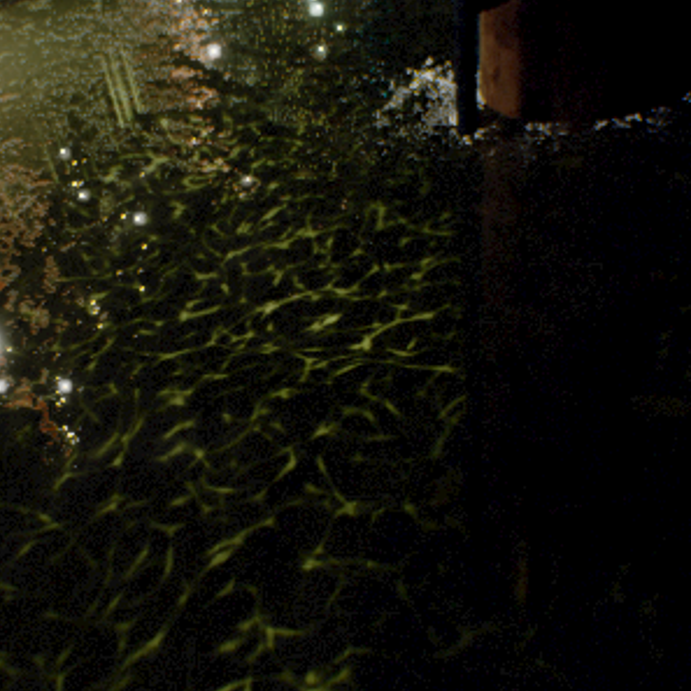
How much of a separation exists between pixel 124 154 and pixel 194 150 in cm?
149

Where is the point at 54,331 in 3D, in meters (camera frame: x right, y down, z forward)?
(-4.18, -0.20, 10.17)

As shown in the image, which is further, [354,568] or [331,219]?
[331,219]

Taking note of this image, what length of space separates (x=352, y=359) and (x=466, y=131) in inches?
219

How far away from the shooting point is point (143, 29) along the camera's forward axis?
19.5 metres

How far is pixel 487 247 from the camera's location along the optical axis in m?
4.56

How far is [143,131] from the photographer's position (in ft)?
49.6

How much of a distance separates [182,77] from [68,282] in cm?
991

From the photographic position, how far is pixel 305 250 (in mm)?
11904

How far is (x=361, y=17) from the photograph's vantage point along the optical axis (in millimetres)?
15503

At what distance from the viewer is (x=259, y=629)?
6.40 m

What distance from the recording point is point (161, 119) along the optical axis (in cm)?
1567

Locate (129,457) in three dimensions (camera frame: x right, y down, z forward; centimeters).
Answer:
(-255, 130, 837)

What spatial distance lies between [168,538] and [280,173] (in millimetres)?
8876

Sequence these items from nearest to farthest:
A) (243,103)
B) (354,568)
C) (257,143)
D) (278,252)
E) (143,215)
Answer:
(354,568)
(278,252)
(143,215)
(257,143)
(243,103)

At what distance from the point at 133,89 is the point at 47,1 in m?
2.96

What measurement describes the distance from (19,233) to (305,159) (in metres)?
5.91

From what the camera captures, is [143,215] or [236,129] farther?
[236,129]

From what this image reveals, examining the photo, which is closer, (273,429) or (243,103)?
(273,429)

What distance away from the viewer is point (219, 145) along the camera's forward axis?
50.4ft

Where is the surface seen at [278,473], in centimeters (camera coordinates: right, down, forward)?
(-76, 138, 792)

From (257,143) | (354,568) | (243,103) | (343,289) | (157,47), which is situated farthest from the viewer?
(157,47)

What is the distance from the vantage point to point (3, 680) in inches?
240
